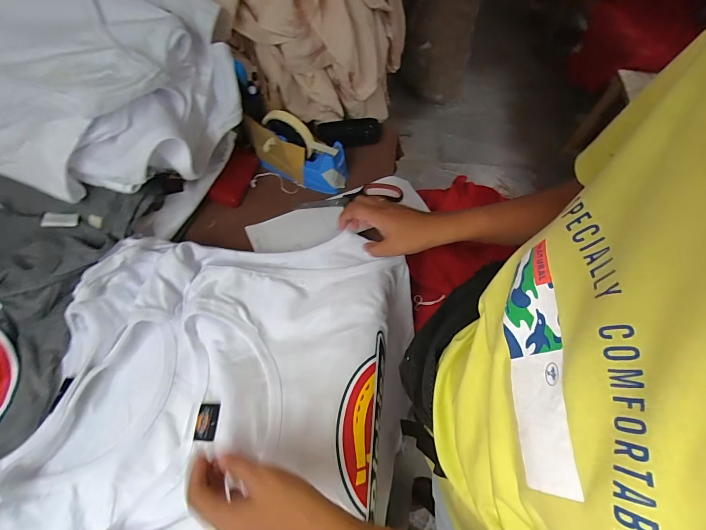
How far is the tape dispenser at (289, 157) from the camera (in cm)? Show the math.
Edge pixels: (244, 122), (347, 178)
Actual size: about 18.9 cm
Size in pixels = sqrt((347 - 244)^2 + (178 - 122)^2) = 117 px
Focal length: about 350 px
Distance from the camera = focal length * actual size / size in pixels = 350 * 18.9 / 117 = 56.5 cm
